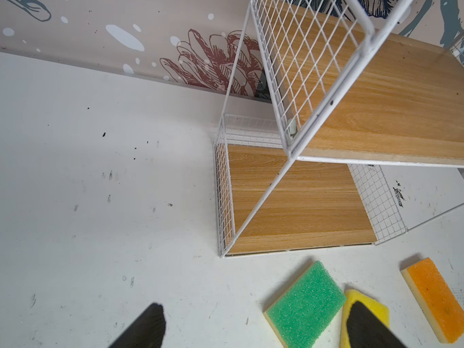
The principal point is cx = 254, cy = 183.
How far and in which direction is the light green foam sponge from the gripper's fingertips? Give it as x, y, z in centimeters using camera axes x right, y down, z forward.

[6.4, 12.5, 22.6]

